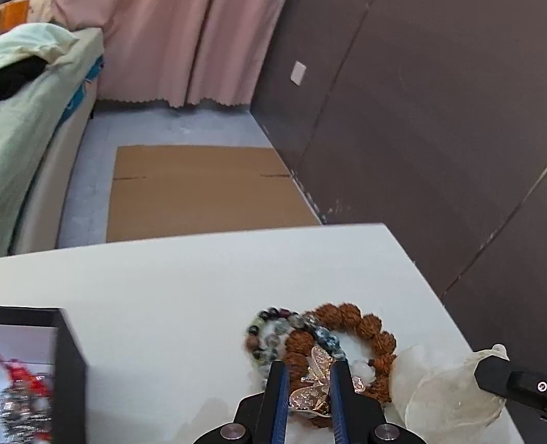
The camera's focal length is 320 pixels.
Tell me whether the white table seen at column 150, row 301 is closer to the camera than the dark wall seen at column 486, row 110.
A) Yes
B) No
Answer: A
What's nearer the camera in this picture, the surface at column 290, row 154 or the surface at column 150, row 440?
A) the surface at column 290, row 154
B) the surface at column 150, row 440
Answer: B
Which is at less depth: the surface at column 299, row 38 or the gold butterfly brooch seen at column 314, row 386?
A) the gold butterfly brooch seen at column 314, row 386
B) the surface at column 299, row 38
Answer: A
